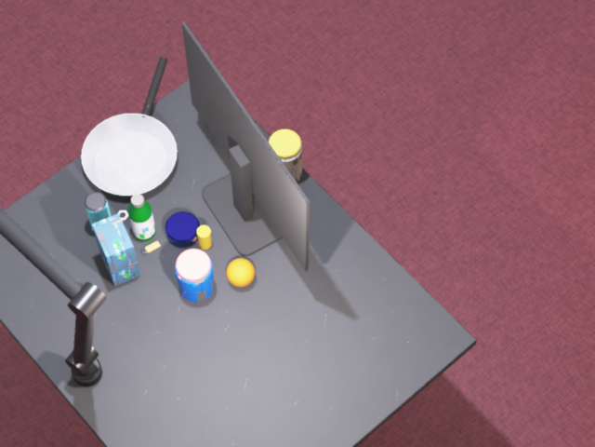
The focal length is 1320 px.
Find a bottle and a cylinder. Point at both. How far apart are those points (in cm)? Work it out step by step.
Bottle: at (141, 219), depth ≈ 314.3 cm
Cylinder: at (204, 237), depth ≈ 317.9 cm
Difference across the image ≈ 15.3 cm
Depth difference = 317.9 − 314.3 = 3.6 cm
Total distance = √(difference across the image² + depth difference²) = √(15.3² + 3.6²) = 15.7 cm
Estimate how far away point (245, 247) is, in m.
3.226
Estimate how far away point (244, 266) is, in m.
3.144
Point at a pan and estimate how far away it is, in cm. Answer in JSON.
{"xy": [131, 149], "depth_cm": 336.2}
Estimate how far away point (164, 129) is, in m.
3.351
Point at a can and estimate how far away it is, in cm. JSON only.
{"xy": [97, 208], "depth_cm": 313.5}
